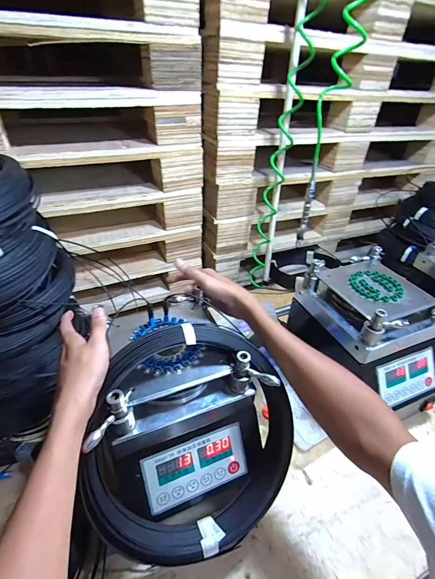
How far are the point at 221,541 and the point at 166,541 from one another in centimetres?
7.4

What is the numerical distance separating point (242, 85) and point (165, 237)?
459mm

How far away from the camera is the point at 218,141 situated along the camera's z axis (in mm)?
831

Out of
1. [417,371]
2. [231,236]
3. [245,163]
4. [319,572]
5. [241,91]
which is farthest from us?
[231,236]

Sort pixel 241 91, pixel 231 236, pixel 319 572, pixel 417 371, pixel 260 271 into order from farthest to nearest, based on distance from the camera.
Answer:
pixel 260 271, pixel 231 236, pixel 241 91, pixel 417 371, pixel 319 572

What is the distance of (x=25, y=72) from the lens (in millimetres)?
973

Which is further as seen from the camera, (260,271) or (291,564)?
(260,271)

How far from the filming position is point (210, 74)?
2.503 ft

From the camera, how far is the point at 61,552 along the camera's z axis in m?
0.262

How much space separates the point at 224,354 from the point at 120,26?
0.718 m

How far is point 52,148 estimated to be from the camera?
70.9cm

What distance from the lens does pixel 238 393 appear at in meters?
0.455

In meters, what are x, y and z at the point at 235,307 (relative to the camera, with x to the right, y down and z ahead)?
(0.029, 0.031, 0.507)

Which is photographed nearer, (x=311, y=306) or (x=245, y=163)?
(x=311, y=306)

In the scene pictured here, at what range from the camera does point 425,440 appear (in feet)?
2.136

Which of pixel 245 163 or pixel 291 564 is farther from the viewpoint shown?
pixel 245 163

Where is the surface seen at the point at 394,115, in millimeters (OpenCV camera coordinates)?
(669, -660, 1148)

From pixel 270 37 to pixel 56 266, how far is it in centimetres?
74.1

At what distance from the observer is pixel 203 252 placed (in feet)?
3.594

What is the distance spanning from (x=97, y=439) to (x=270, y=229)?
2.613ft

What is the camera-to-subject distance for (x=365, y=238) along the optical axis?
141.5 cm

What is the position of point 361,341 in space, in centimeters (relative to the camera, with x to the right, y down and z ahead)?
(26.0, 9.4, 54.9)

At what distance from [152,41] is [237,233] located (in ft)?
1.806
